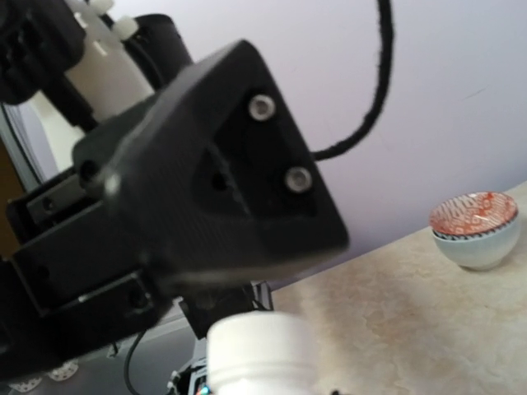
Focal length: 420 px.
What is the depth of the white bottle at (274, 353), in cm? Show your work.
Actual span ≈ 2.3 cm
Edge pixels: (207, 353), (314, 353)
Span in the image = 314 − 207 = 107 px
Depth = focal length × actual span / span in the image = 420 × 2.3 / 107 = 9.0 cm
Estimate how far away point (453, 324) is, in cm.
44.7
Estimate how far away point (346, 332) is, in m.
0.520
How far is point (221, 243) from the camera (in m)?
0.067
